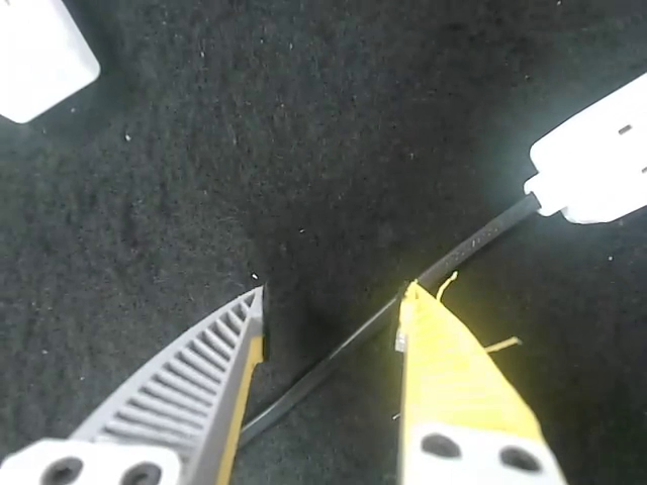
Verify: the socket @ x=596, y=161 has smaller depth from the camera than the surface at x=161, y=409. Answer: Nope
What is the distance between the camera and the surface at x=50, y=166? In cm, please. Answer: The range from the camera to the surface at x=50, y=166 is 14.0 cm.
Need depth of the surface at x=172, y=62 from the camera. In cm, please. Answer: The camera sees the surface at x=172, y=62 at a depth of 14.2 cm.
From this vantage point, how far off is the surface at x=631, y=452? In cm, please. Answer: Relative to the camera, the surface at x=631, y=452 sits at a depth of 13.8 cm.
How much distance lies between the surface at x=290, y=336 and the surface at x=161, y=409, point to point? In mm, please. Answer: Between the surface at x=290, y=336 and the surface at x=161, y=409, the distance is 63 mm.
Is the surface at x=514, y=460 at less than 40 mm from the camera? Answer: Nope
